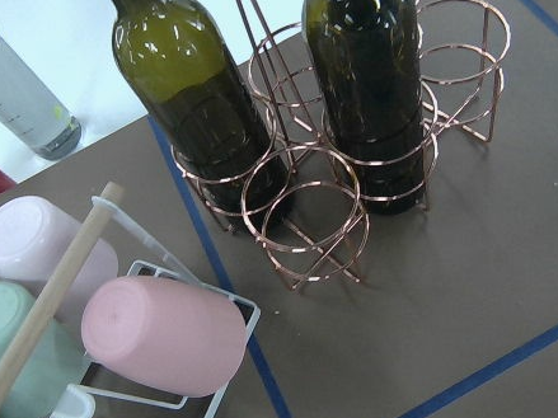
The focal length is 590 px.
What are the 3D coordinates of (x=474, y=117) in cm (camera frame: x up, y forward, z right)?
(8.7, 55.3, 18.6)

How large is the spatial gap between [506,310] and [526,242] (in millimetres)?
63

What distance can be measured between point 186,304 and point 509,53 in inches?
15.91

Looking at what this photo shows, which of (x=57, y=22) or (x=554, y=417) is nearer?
(x=554, y=417)

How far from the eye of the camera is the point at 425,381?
1.512 feet

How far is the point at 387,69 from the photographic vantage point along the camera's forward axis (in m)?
0.37

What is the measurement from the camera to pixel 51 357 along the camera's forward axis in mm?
416

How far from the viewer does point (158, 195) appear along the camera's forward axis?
601 millimetres

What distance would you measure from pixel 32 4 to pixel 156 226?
25.74 inches

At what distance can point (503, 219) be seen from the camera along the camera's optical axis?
1.651ft

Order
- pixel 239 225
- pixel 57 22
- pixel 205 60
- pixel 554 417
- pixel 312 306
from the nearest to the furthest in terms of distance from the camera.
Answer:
1. pixel 205 60
2. pixel 554 417
3. pixel 312 306
4. pixel 239 225
5. pixel 57 22

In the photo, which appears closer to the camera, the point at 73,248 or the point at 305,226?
the point at 73,248

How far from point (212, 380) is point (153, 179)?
254mm

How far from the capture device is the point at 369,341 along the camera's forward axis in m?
0.48

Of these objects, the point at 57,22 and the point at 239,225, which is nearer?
the point at 239,225

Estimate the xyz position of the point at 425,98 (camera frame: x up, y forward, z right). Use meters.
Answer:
(0.109, 0.575, 0.144)

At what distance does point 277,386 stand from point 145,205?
22.9 cm

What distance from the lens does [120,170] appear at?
2.057ft

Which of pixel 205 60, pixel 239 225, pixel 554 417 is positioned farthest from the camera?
pixel 239 225

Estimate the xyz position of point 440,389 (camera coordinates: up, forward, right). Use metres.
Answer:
(-0.140, 0.456, 0.125)

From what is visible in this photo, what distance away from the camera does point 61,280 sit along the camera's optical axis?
0.36m

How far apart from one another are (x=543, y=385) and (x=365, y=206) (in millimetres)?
201

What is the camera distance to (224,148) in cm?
44.6
